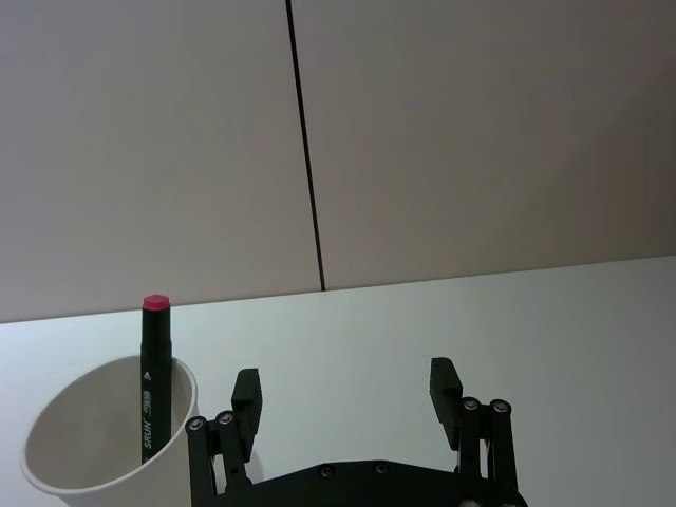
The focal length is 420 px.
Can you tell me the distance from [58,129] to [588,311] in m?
0.542

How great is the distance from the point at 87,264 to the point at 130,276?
4.5cm

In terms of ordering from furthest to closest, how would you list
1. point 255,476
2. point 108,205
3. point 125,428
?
point 108,205 → point 255,476 → point 125,428

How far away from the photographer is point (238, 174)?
0.399m

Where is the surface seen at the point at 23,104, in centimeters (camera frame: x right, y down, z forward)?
(-26.9, -12.9, 35.4)

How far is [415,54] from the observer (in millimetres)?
350

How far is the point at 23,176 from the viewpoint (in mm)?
388

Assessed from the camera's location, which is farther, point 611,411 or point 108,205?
point 108,205

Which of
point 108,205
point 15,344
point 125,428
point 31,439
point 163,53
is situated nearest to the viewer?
point 31,439

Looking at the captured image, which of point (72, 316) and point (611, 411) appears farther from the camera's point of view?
point (72, 316)

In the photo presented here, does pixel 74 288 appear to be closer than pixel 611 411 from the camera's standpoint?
No

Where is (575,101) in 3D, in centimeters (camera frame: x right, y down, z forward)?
(21.7, -13.8, 37.5)

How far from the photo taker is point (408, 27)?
339 millimetres

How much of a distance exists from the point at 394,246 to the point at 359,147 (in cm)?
11.9

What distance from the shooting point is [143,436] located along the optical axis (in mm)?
247

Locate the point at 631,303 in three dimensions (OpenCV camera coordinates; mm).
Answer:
(311, 53, 435)

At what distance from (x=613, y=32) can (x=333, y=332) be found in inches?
14.38

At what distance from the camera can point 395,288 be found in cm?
47.7

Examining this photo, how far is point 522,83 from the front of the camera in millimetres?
365

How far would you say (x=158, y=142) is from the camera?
0.378 m

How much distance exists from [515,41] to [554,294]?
0.262 metres

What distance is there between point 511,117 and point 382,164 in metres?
0.125

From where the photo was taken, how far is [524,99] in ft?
1.223
